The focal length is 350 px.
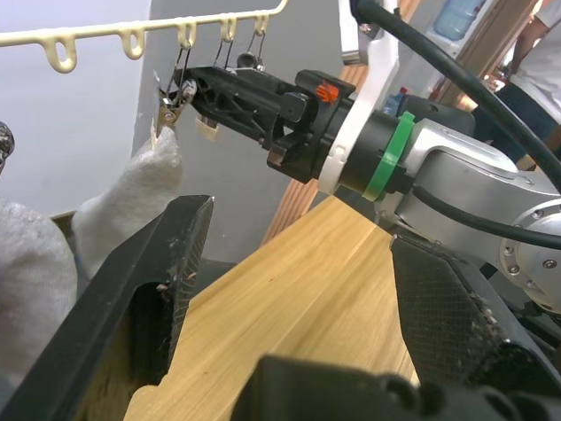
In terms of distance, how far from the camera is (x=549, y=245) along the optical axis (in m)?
0.15

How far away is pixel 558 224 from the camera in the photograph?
0.16 m

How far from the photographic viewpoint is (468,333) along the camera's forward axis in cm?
6.6

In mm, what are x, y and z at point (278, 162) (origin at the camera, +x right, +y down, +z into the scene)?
(-1, -25, 182)

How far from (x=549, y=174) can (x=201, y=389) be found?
1.083ft

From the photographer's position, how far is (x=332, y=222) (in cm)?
57.2

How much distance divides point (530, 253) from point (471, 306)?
133 mm

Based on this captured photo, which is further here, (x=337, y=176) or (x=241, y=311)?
(x=241, y=311)

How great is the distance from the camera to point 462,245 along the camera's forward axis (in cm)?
18.2

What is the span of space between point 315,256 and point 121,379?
455mm

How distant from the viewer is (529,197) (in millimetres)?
161

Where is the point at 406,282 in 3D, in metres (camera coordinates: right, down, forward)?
(0.034, 0.020, 0.093)

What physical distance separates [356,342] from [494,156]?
0.29 metres

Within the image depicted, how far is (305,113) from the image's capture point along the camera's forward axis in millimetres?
170

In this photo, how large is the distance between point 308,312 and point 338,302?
0.144 feet

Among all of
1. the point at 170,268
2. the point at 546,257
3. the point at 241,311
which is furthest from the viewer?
the point at 241,311

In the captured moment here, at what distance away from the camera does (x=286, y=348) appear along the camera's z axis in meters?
0.38

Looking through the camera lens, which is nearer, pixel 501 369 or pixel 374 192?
pixel 501 369

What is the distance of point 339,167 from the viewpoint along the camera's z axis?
17.9 cm

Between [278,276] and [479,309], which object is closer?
[479,309]

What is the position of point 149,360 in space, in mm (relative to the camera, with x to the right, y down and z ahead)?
(-25, 29, 66)

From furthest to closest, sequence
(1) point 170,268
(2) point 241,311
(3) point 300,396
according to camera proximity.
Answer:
(2) point 241,311 > (1) point 170,268 > (3) point 300,396

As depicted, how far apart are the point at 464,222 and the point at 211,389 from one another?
287mm
